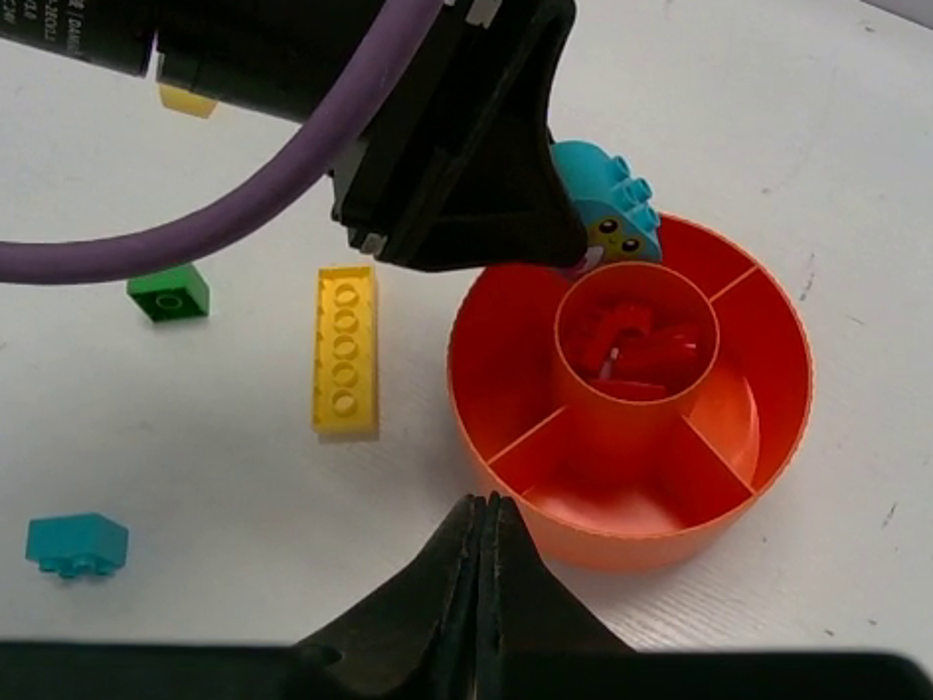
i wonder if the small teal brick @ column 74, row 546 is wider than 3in Nope.
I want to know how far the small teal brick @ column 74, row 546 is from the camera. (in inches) 14
